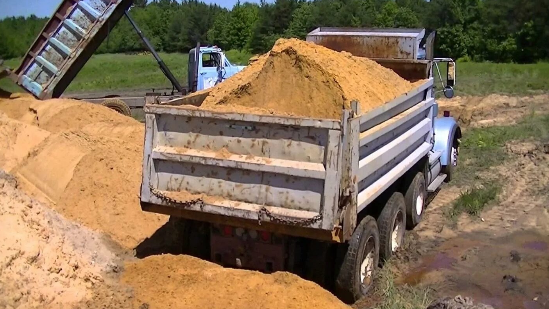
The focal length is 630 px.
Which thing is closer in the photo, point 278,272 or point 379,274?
point 278,272

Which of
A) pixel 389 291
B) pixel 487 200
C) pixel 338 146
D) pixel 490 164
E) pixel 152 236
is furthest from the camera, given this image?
pixel 490 164

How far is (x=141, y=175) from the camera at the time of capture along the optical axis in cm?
953

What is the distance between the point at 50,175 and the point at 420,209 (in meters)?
5.72

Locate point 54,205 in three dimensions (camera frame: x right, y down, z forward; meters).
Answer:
(-3.21, 0.74, 9.16)

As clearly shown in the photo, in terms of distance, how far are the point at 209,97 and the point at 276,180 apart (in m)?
1.92

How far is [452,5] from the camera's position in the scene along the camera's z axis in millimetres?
53555

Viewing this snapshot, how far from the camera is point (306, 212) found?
18.8 ft

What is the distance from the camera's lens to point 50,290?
533 centimetres

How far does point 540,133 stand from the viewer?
598 inches

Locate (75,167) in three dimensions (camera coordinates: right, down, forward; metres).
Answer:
(-3.06, 0.20, 9.65)

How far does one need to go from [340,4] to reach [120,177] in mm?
50318

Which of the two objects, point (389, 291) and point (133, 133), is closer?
point (389, 291)

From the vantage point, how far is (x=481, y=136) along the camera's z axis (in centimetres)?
1511

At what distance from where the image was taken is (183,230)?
692 centimetres

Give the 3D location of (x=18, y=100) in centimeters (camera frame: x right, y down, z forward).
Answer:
(-558, -117, 1367)

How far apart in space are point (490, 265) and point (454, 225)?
156 centimetres

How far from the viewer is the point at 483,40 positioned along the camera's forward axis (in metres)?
49.8

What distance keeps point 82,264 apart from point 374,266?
3093 millimetres

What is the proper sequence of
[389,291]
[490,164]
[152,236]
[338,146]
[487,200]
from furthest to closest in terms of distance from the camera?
[490,164] → [487,200] → [152,236] → [389,291] → [338,146]

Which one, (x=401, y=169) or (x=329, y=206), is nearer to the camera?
(x=329, y=206)

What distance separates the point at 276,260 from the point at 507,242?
3967 millimetres

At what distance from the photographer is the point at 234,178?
6024 millimetres
